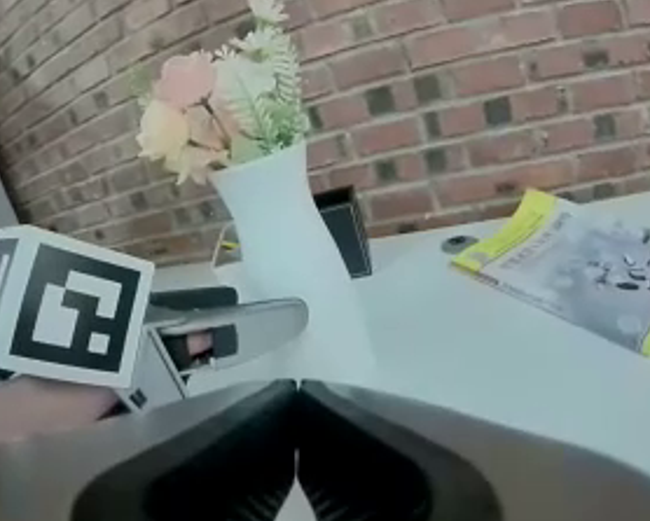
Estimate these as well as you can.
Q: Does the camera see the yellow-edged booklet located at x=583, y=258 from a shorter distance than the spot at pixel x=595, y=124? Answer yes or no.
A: yes
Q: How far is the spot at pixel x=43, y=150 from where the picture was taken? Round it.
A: 70 cm
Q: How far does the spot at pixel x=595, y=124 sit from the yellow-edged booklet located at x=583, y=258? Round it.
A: 26 cm
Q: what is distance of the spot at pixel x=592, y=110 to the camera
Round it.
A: 45 cm
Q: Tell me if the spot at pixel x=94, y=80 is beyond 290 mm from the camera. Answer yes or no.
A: yes
